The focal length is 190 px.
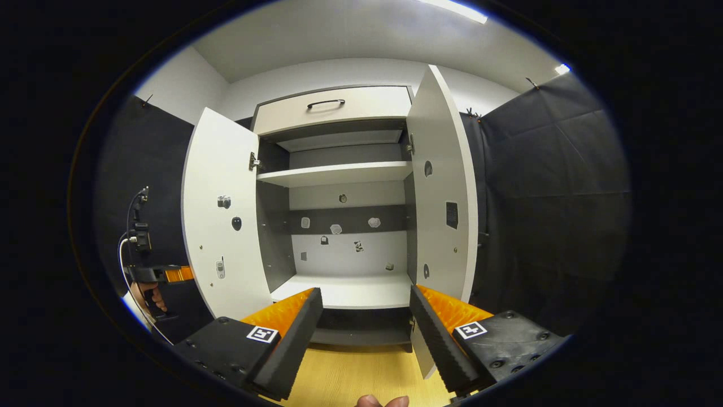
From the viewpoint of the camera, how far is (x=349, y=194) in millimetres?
743

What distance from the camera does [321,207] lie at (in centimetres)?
74.5

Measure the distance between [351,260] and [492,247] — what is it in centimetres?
82.7

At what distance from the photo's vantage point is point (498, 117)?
723 mm

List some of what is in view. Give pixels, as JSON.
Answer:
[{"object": "cabinet", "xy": [344, 175]}]

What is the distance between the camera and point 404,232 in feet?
2.426

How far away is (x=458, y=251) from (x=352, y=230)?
1.824ft

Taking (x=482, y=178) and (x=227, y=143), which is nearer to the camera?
(x=227, y=143)

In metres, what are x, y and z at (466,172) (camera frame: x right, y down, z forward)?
(0.129, -0.050, 0.194)

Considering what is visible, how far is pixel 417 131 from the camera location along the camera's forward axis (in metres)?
0.366

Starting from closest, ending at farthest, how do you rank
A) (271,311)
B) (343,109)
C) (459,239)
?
(271,311) < (459,239) < (343,109)

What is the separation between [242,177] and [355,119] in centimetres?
35.6

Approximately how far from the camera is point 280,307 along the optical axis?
10.4 cm

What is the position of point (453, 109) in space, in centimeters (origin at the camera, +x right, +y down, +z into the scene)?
(12.8, -15.8, 19.6)

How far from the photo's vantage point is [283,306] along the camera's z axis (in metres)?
0.105

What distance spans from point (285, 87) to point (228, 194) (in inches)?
45.41

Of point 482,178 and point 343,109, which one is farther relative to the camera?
point 482,178

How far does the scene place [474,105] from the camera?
932 mm
